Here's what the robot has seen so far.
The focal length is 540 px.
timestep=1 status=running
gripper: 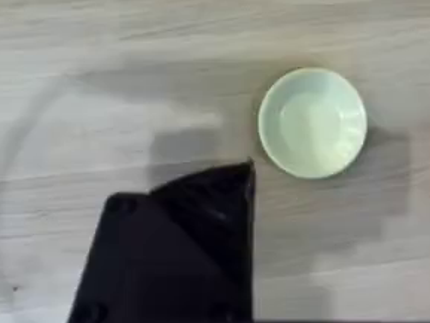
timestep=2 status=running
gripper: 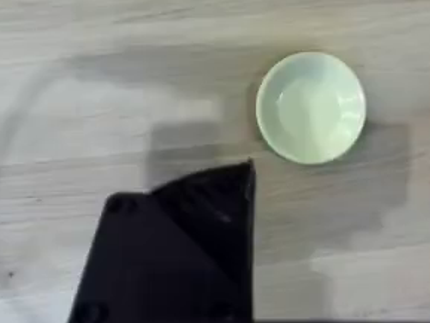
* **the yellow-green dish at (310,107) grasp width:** 8 centimetres
